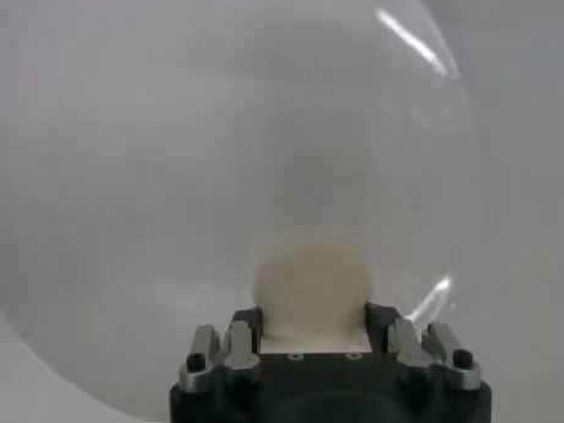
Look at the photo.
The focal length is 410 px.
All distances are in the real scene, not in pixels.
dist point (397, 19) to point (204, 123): 0.142 meters
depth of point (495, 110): 0.307 meters
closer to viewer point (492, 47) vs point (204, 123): point (204, 123)
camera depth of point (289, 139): 0.268 meters
